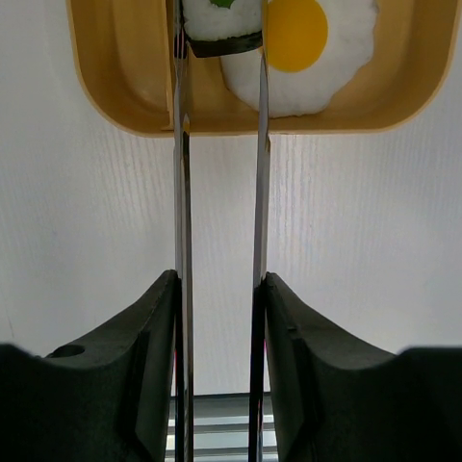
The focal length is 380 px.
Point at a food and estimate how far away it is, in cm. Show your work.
Pixel: (219, 26)
Opposite edges: (185, 28), (260, 28)
Span in the image = 260 − 185 = 75 px
Actual span ≈ 3.8 cm
Depth = focal length × actual span / span in the image = 380 × 3.8 / 75 = 19.3 cm
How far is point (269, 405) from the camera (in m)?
0.31
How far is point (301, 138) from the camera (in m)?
0.24
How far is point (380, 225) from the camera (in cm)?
26.3
